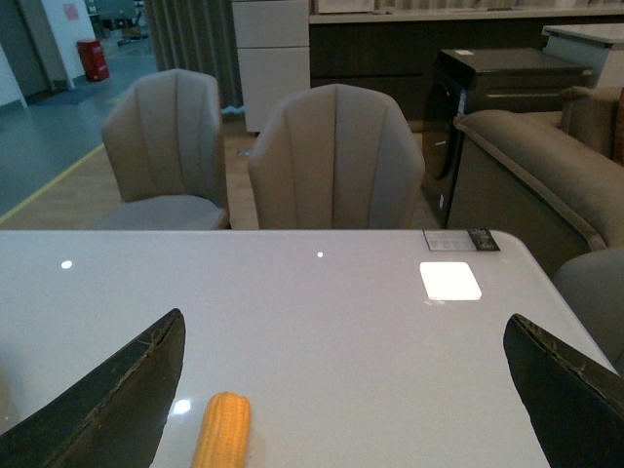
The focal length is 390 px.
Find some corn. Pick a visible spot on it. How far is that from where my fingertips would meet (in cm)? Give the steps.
Where the fingertips would meet: pixel (342, 325), depth ≈ 10.0 cm
Corn: pixel (221, 429), depth ≈ 38.4 cm
Ahead = object depth - fingertip depth = 38.4 - 10.0 = 28.4 cm
Right of the fingertips ≈ -9.8 cm
Down from the fingertips ≈ 16.8 cm
Distance = sqrt(ahead^2 + right^2 + down^2) = sqrt(28.4^2 + (-9.8)^2 + 16.8^2) = 34.4 cm
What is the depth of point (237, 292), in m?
0.663
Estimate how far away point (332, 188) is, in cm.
104.9
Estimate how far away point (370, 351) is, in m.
0.551
